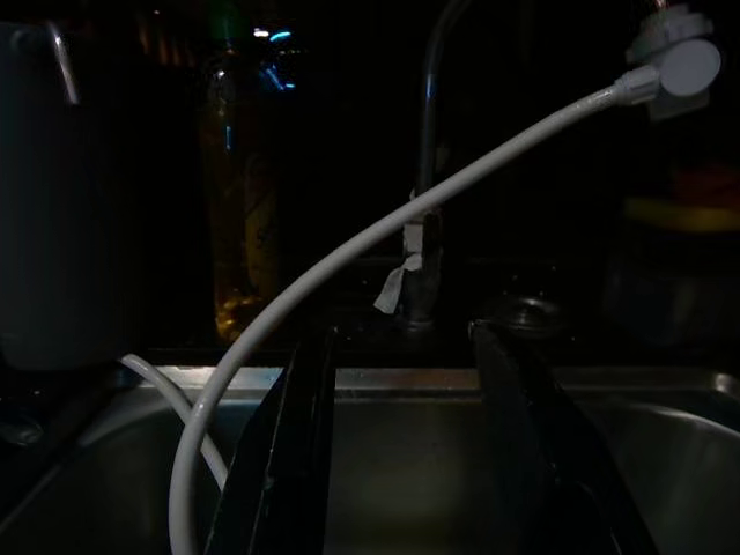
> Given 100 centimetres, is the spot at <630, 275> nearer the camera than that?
yes
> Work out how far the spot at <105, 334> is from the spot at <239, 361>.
17.1 centimetres
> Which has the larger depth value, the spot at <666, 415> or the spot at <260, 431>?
the spot at <666, 415>
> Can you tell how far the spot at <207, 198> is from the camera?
37.5 centimetres
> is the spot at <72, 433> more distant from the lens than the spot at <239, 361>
yes
